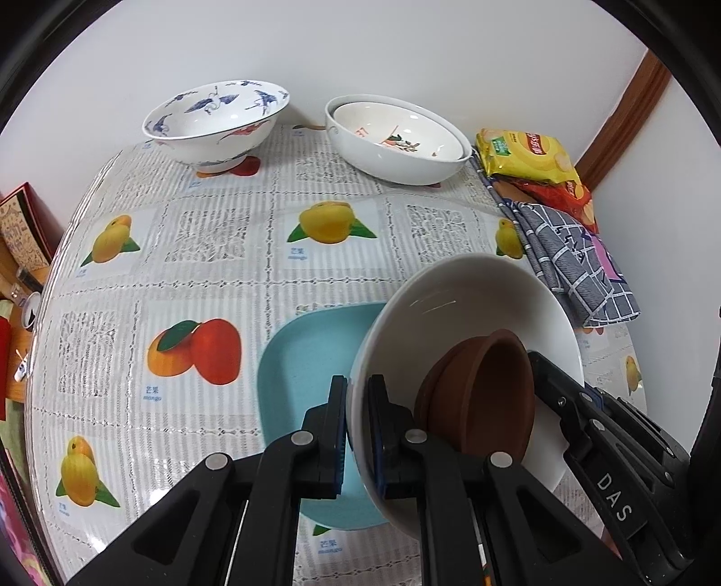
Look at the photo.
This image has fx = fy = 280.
Operator: Order the blue plate at (311,356) and the brown bowl at (481,396) by distance to the camera: which is closest? Answer in a sentence.
Robot: Measured from the camera, the closer of the blue plate at (311,356) and the brown bowl at (481,396) is the brown bowl.
Operator: Can you tell me which is farther away, point (309,414) or the white bowl at (463,298)? Answer in a sentence.
Robot: Seen from the camera, of point (309,414) and the white bowl at (463,298) the further one is the white bowl at (463,298).
Operator: what is distance of point (298,459) to the camera
Answer in a sentence.
Robot: In camera coordinates, point (298,459) has a depth of 7 centimetres.
Operator: Find the depth of point (354,281). Answer in a sentence.
Robot: The distance from the camera to point (354,281) is 24 centimetres.
Operator: camera to point (349,346) distance pls
Answer in a sentence.
Robot: The image puts point (349,346) at a depth of 20 centimetres.
Operator: Can you tell how far point (184,297) is from the camera? Answer in a sentence.
Robot: The camera is separated from point (184,297) by 20 centimetres.
Operator: Depth estimate for point (277,444), please. Answer in a sentence.
Robot: Relative to the camera, point (277,444) sits at a depth of 7 centimetres.
Operator: Point (184,297) and the white bowl at (463,298): distance? Answer in a sentence.
Robot: In the real scene, point (184,297) and the white bowl at (463,298) are separated by 21 centimetres, point to point.
